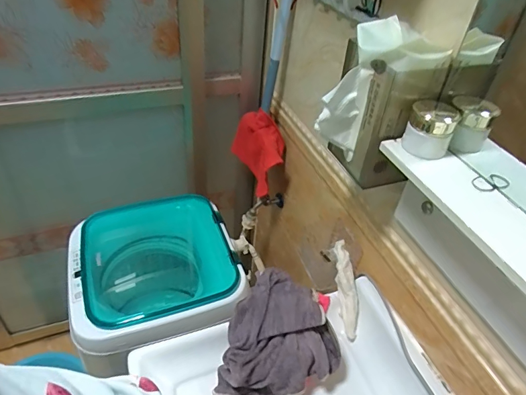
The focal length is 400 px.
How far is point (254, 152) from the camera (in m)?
1.108
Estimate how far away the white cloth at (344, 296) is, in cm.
79.8
